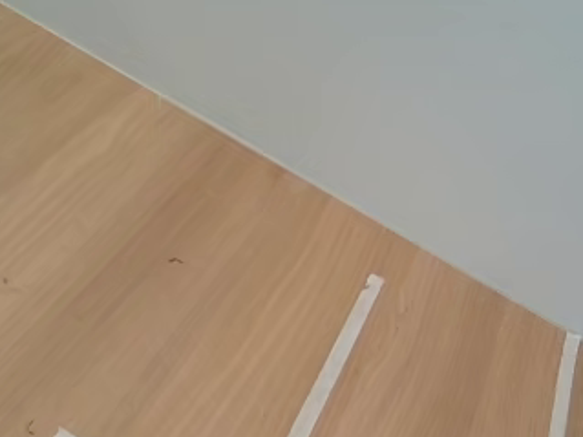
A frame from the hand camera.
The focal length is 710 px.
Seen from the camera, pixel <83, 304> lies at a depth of 43.1cm.
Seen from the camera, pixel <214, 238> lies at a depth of 51.0cm.
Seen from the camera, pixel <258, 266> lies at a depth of 50.6cm.
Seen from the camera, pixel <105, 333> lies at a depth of 42.3cm.
